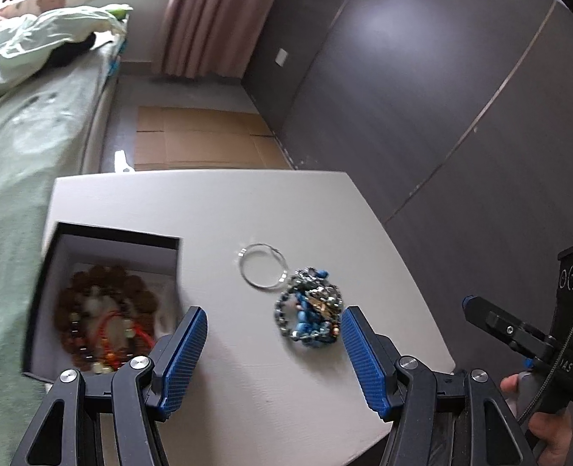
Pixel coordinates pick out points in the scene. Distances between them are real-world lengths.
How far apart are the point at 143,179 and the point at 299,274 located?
0.686ft

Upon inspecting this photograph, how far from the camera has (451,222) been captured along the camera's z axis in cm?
59.2

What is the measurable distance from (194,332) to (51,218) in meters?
0.23

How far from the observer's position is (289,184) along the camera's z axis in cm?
36.1

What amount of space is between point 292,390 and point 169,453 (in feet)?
0.39

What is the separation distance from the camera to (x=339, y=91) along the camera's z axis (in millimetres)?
882

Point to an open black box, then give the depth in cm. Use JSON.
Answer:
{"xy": [57, 244], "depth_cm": 13.8}

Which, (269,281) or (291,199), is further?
(291,199)

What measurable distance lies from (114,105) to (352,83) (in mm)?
1115

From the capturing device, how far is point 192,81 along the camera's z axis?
1.40 metres

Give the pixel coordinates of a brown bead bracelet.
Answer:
[100,286]

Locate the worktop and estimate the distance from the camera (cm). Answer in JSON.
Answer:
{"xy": [279, 210], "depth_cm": 32.3}

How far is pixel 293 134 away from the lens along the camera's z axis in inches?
45.26

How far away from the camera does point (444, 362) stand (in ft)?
0.90

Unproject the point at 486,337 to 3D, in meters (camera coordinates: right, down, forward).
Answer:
(0.526, 0.264, 0.493)

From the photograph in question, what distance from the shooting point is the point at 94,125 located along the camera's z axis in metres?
0.52

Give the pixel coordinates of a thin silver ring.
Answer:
(263,266)

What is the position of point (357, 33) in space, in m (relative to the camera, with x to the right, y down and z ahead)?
(0.276, -0.746, 0.744)

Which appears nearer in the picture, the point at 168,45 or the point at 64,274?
the point at 64,274

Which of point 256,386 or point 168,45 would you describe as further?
point 168,45

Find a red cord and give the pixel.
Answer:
(124,324)

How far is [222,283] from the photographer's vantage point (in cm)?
23.6
